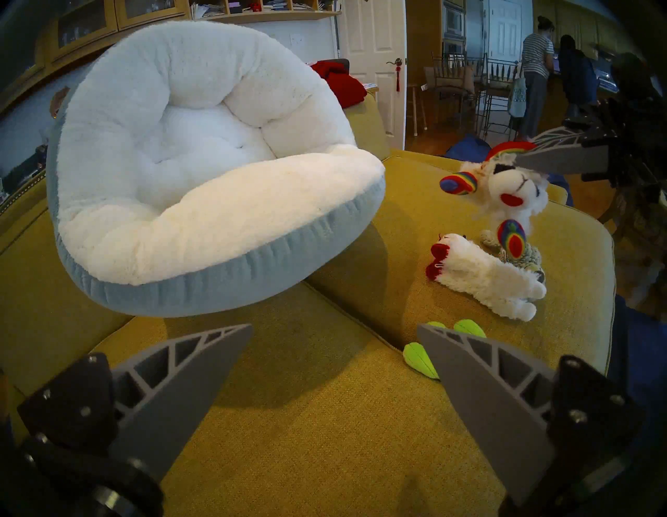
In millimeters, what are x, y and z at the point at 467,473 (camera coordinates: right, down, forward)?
(125, 201, 198)

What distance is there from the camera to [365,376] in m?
0.293

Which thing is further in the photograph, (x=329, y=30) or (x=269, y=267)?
(x=329, y=30)

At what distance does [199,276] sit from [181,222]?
0.052 meters

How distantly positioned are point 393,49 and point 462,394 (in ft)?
9.036

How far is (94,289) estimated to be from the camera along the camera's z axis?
18.5 centimetres

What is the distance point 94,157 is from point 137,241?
0.410 feet

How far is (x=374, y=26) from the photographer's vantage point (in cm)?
195.5

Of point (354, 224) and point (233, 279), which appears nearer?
point (233, 279)

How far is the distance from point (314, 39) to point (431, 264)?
8.892ft

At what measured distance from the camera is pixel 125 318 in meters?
0.417

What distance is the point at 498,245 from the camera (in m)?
0.398

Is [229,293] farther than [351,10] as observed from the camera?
No

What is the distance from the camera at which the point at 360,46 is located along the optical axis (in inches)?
85.25

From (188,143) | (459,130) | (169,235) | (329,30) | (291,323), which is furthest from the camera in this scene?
(459,130)

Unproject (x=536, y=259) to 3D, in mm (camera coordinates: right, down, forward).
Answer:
(300, 0, 341)

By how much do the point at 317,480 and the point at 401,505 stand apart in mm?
80

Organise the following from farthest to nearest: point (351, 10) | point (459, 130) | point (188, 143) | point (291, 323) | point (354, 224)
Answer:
1. point (459, 130)
2. point (351, 10)
3. point (188, 143)
4. point (291, 323)
5. point (354, 224)

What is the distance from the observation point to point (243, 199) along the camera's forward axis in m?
0.240

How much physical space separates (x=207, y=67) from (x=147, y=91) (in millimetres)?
100

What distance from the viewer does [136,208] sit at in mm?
251

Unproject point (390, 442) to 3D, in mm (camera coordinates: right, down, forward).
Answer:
(56, 181, 232)

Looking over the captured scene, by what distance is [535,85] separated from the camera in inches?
84.06
